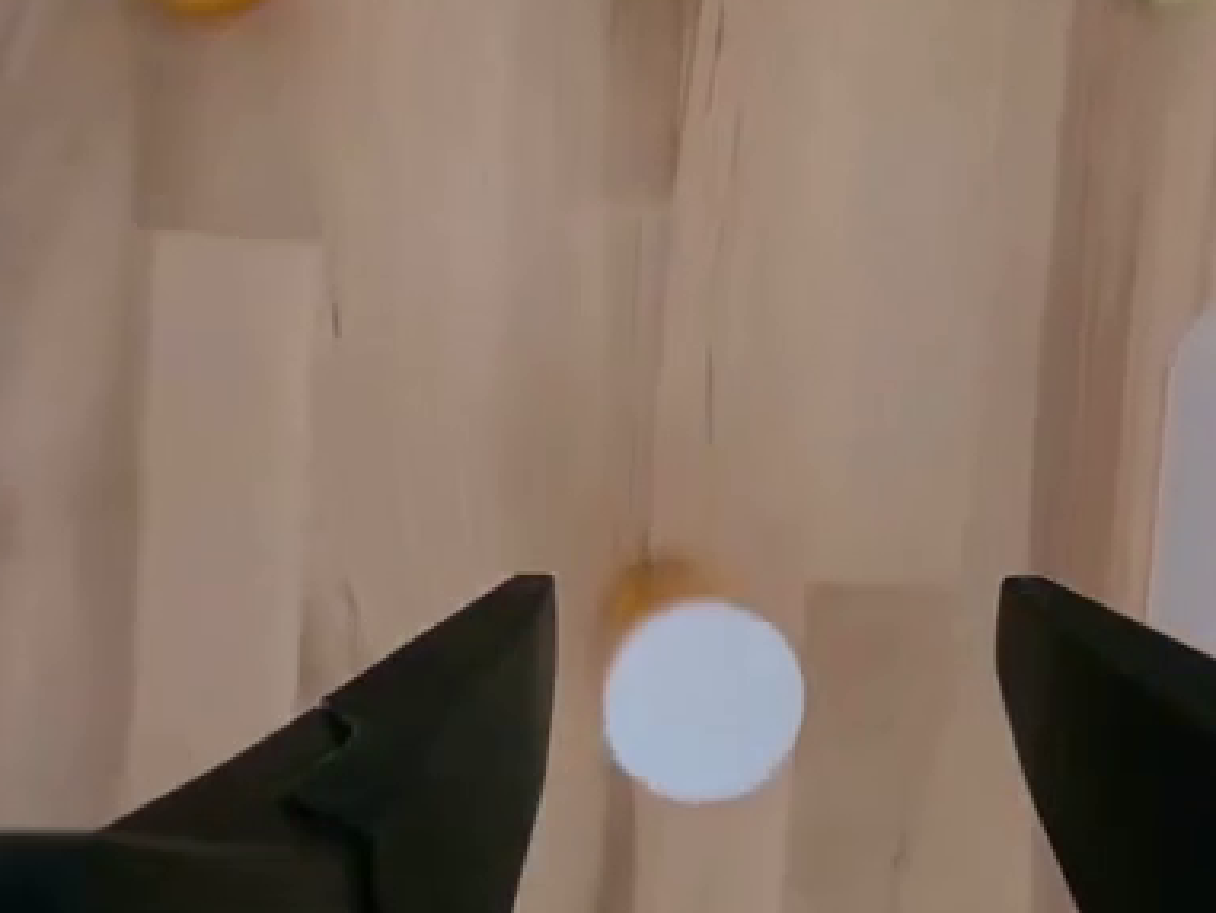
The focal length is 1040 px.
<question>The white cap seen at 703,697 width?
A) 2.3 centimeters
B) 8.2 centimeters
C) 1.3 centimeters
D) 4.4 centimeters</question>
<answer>D</answer>
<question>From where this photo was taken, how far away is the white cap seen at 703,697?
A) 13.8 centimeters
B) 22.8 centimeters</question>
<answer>B</answer>
